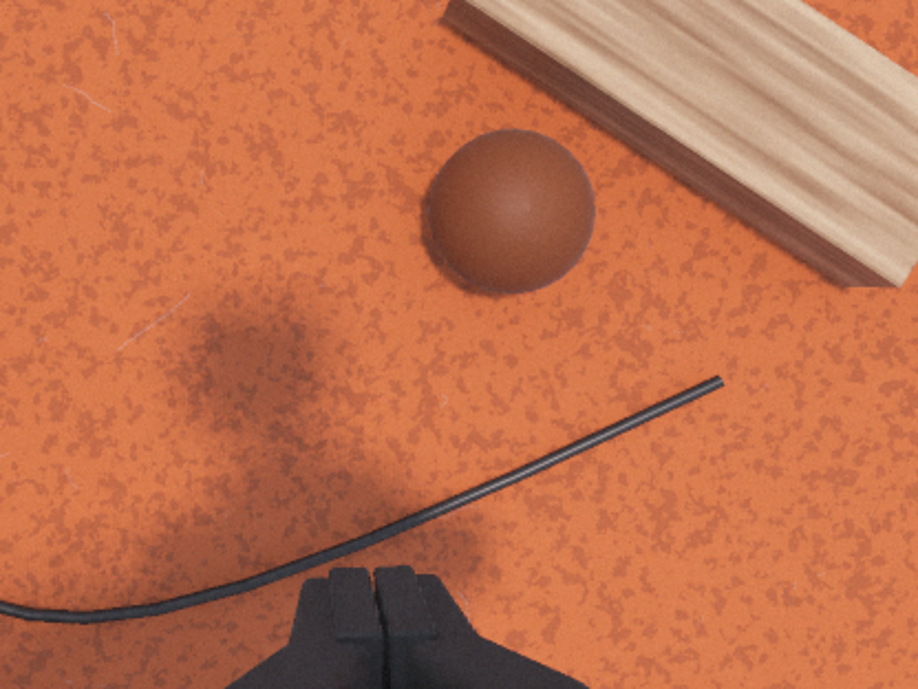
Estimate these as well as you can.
For the fingers to point straight at the block at pixel 718,73, how much horizontal and vertical travel is needed? Right: 0.095 metres, up: 0.104 metres.
does the tool need to go right to center on the ball at pixel 513,210
True or false? True.
How far should the hand move laterally to line up with pixel 312,168? Left: 0.007 metres.
